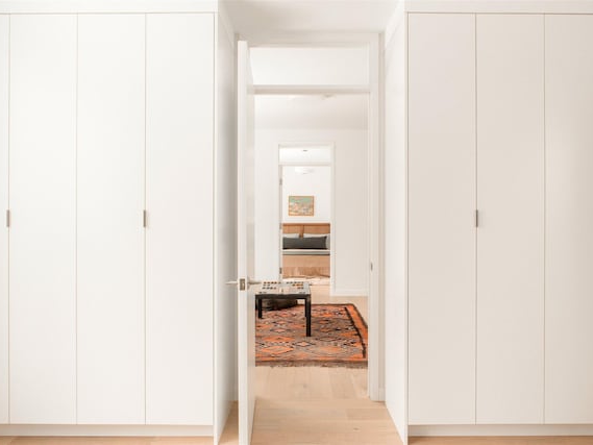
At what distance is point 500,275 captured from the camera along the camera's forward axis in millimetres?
2398

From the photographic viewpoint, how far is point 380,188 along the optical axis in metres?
2.97

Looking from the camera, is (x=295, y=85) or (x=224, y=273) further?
(x=295, y=85)

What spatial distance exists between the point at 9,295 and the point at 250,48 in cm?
213

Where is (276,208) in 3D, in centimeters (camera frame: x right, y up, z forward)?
(-30, 21, 704)

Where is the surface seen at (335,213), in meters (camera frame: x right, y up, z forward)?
(0.58, 0.14, 6.85)

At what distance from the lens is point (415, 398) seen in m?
2.40

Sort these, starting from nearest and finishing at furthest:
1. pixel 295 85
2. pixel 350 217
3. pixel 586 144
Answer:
pixel 586 144 → pixel 295 85 → pixel 350 217

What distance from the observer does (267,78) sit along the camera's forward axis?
449cm

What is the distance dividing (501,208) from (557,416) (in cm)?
114

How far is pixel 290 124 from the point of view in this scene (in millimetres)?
6518

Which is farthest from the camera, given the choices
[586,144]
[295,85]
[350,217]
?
[350,217]

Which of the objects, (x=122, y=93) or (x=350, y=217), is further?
(x=350, y=217)

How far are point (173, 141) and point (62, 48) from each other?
764 mm

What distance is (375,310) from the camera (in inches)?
117

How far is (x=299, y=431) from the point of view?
101 inches

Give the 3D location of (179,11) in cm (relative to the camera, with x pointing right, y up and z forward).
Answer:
(-61, 110, 241)

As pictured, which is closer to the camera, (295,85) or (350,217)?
(295,85)

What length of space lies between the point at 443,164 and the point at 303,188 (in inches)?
361

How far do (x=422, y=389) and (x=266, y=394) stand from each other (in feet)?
3.79

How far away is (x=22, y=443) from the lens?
2440 millimetres

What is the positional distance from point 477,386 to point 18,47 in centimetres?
300

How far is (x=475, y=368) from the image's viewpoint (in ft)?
7.87
